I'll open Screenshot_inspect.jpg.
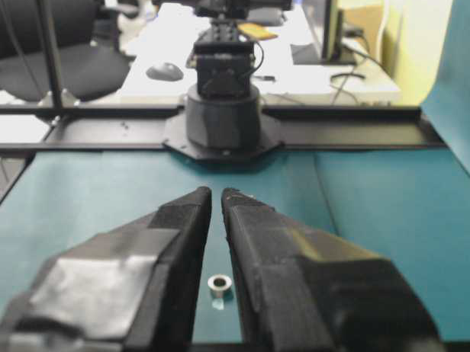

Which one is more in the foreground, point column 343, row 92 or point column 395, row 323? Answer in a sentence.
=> It's point column 395, row 323.
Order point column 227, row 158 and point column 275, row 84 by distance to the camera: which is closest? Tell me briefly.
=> point column 227, row 158
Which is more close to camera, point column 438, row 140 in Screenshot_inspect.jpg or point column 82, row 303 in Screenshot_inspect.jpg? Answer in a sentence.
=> That would be point column 82, row 303 in Screenshot_inspect.jpg.
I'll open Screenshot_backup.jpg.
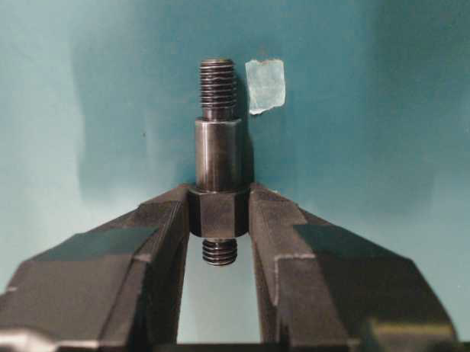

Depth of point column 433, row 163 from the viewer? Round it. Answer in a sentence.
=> That's 0.16m.
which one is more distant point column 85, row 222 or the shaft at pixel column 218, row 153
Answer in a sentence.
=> Point column 85, row 222 is the more distant one.
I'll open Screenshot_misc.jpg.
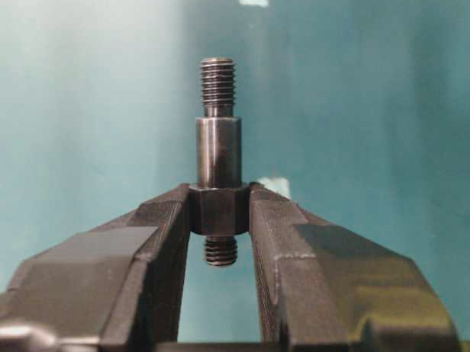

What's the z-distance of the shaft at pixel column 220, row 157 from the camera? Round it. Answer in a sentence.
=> I'd say 0.15m.
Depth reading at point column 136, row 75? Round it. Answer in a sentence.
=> I'd say 0.22m.
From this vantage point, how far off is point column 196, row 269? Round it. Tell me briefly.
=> Approximately 0.21m.
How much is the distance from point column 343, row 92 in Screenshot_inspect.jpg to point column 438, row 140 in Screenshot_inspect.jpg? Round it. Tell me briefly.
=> Straight line: 0.33m.
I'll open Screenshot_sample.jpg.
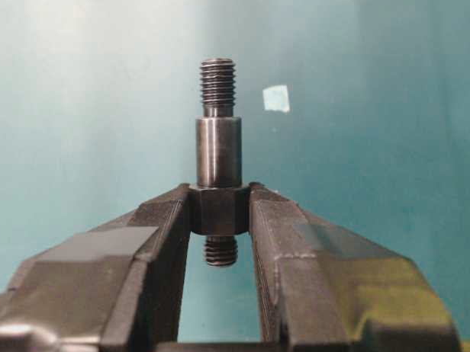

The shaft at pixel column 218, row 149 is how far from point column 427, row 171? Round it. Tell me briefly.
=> Just about 0.12m.
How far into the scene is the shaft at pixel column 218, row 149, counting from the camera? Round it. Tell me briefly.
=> 0.15m.
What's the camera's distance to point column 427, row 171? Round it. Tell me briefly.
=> Depth: 0.22m.
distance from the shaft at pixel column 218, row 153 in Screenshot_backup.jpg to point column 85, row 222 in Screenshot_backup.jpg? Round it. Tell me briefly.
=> Roughly 0.06m in a straight line.
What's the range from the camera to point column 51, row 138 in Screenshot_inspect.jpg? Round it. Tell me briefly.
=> 0.79m or so.
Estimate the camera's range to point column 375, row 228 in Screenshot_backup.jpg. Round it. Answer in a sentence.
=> Its depth is about 0.17m.
